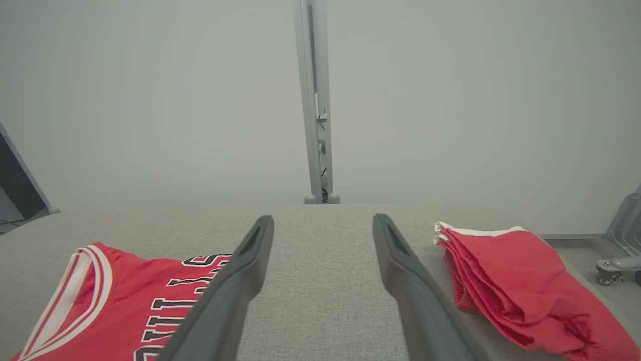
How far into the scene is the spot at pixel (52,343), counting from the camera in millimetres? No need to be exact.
224 mm.
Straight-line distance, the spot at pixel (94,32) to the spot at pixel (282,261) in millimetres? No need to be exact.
798 mm.
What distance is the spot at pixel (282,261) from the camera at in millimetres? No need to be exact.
341 mm.
